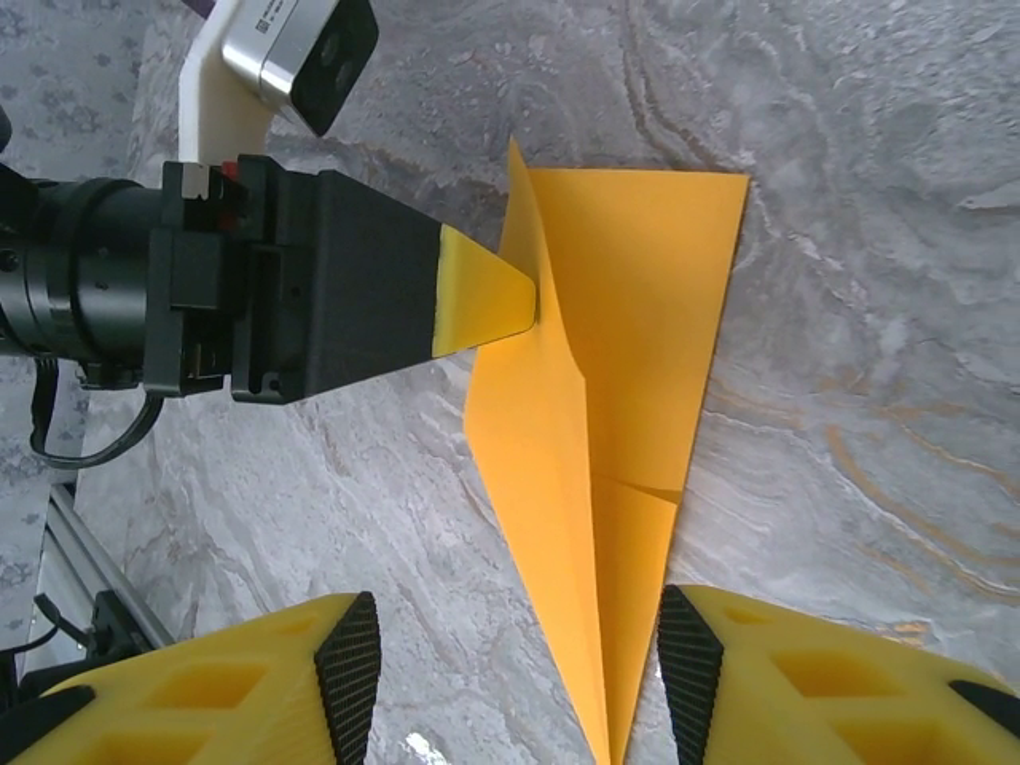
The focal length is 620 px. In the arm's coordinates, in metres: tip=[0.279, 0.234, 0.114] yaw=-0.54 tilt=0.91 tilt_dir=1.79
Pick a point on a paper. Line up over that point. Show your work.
Paper: pixel (638, 303)
Going straight down, the gripper lands at: (765, 556)
Error right in the image ≈ -0.032 m
Error up in the image ≈ 0.077 m
Image right, in the arm's axes = (cos(yaw), sin(yaw)) = (cos(-0.54), sin(-0.54)) = (0.858, -0.514)
Image up, in the arm's axes = (-sin(yaw), cos(yaw)) = (0.514, 0.858)
Move = error right × image right + error up × image up = -0.032 × (0.858, -0.514) + 0.077 × (0.514, 0.858) = (0.012, 0.083) m
New position = tip + move = (0.279, 0.234) + (0.012, 0.083) = (0.291, 0.317) m
Length of the move = √(0.012² + 0.083²) = 0.084 m
Lined up already (within 0.02 m)? 0.084 ≥ 0.02, so no
